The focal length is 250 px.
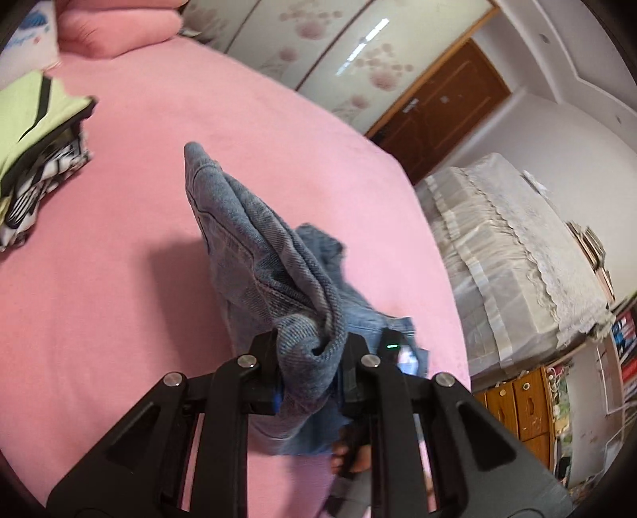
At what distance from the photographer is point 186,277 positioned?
1.035ft

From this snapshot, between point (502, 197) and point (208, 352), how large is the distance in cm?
238.4

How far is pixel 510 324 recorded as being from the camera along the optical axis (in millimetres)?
1069

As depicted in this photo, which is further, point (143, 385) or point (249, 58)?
point (249, 58)

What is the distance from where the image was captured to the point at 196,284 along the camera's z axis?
32.1cm

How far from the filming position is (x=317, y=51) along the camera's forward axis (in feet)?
5.991

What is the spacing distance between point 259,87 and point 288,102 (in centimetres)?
16.0

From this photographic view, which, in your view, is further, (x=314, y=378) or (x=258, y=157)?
(x=258, y=157)

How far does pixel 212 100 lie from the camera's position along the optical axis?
644 mm

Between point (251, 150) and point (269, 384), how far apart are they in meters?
0.640

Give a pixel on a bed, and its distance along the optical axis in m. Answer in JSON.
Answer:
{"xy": [119, 279], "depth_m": 0.242}

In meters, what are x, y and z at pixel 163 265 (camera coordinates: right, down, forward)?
(-0.212, 0.017, 0.298)

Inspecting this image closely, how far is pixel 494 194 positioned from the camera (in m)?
1.763

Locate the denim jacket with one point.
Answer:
(254, 255)

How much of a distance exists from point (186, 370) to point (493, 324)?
1591 mm

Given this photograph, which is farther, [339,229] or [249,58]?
[249,58]

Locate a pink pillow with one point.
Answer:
(119, 28)

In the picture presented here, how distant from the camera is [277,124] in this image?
802mm

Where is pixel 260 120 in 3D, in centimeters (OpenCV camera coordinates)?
(-18.5, -45.6, 74.2)

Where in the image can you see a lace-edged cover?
(513, 243)

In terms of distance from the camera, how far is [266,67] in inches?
75.15
